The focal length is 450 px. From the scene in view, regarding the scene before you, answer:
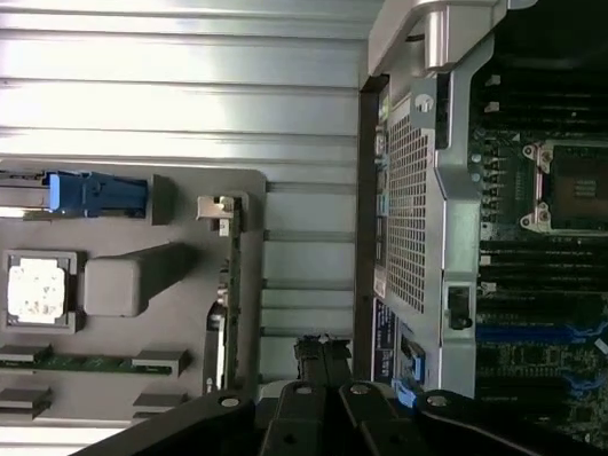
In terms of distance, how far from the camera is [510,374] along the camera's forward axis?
0.36 meters

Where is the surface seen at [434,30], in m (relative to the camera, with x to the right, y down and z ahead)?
(0.061, -0.093, 0.209)

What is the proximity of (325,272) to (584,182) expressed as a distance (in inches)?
8.56

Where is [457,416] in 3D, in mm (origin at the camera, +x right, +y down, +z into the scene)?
(33, 41, 98)

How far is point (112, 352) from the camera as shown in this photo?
364 mm

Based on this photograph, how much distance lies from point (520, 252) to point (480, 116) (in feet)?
0.37

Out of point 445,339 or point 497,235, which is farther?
point 497,235

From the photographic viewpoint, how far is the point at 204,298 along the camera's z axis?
36.7 centimetres

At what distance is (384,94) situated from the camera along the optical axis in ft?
1.09

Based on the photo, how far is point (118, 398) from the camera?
0.37 metres

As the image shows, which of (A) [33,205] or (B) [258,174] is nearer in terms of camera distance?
(A) [33,205]

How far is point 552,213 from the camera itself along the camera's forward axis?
1.171 feet

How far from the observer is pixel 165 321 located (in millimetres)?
366

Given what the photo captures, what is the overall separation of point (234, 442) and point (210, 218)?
0.16 meters

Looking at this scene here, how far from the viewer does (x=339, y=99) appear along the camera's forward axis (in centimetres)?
36.6

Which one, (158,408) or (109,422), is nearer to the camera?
(158,408)

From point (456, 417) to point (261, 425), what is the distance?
1.68 inches
